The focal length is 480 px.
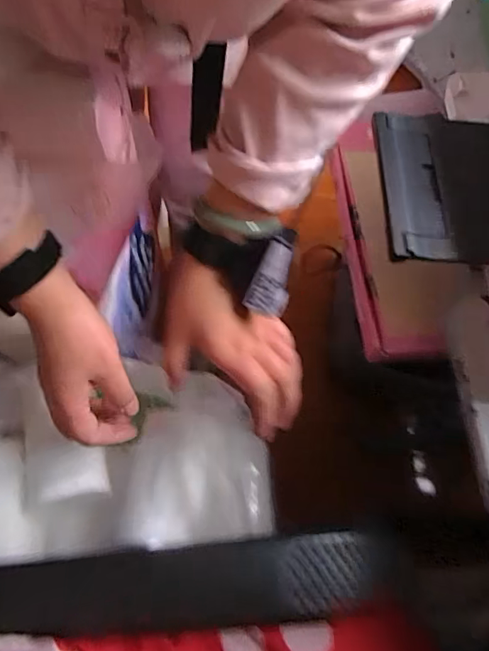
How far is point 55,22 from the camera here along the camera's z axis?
0.794 ft

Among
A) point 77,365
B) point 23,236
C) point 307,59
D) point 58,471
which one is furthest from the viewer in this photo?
point 58,471

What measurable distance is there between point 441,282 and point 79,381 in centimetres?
36.5

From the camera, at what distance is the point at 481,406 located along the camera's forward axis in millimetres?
422

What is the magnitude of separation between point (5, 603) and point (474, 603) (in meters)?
0.50

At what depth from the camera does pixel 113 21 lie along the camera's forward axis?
0.808 ft

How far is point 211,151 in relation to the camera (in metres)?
0.36

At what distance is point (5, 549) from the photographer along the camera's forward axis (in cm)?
46.9

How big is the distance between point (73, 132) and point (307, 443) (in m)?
0.57

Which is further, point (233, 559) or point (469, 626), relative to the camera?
point (469, 626)

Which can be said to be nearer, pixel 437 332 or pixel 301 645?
pixel 301 645

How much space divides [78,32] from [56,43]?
21mm

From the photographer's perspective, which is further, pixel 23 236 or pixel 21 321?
pixel 21 321

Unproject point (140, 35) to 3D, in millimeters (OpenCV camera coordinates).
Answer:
(-56, -156, 242)

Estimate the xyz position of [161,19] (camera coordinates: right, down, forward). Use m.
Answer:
(-0.045, -0.166, 0.245)

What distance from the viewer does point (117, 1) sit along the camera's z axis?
0.23 m

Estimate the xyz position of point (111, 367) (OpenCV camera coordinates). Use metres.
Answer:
(-0.108, 0.033, 0.392)

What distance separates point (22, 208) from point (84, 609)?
0.33 meters

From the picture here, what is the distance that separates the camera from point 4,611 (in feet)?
1.28

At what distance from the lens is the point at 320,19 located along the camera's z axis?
274mm

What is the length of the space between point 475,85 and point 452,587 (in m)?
0.59

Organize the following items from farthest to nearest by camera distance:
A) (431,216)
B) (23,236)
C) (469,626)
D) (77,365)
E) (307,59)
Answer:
1. (469,626)
2. (431,216)
3. (77,365)
4. (23,236)
5. (307,59)

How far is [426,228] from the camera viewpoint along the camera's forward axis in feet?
1.42
